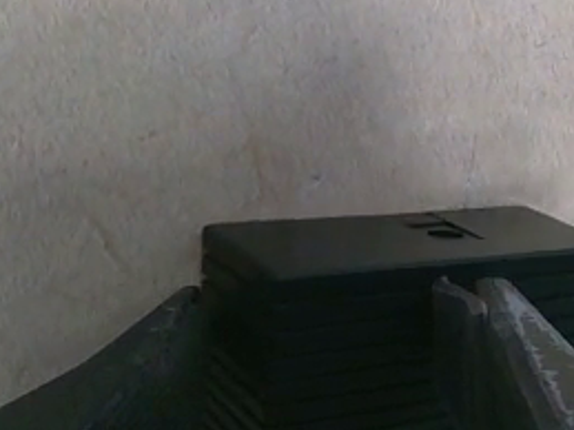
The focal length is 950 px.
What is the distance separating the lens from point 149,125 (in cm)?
14.9

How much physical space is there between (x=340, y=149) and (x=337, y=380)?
42mm

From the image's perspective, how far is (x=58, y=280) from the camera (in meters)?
0.15

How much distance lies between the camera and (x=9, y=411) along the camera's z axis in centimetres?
10.0

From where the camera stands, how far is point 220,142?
0.15 meters

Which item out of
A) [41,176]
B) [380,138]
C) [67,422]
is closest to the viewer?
[67,422]

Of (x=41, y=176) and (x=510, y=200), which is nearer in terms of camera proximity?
(x=41, y=176)

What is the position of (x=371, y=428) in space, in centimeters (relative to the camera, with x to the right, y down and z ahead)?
(1.3, 3.2, 14.7)

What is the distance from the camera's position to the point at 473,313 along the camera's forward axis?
132 millimetres

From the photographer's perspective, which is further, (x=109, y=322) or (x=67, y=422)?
(x=109, y=322)

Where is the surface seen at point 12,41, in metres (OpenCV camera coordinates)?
(-0.038, -0.025, 0.138)

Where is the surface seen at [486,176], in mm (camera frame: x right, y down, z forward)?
(38, -7, 179)

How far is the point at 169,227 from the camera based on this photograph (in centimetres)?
15.5

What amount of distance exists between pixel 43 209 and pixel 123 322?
0.074 feet

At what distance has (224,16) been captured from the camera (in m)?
0.15

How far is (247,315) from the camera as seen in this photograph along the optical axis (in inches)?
5.53

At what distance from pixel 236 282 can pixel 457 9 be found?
65 millimetres

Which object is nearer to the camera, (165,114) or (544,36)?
(165,114)

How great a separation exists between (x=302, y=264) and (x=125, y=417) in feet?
0.15

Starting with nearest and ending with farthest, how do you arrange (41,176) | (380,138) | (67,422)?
(67,422), (41,176), (380,138)

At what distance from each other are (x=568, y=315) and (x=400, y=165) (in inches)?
1.56

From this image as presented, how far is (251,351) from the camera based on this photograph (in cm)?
14.0

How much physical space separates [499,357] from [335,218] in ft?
0.18
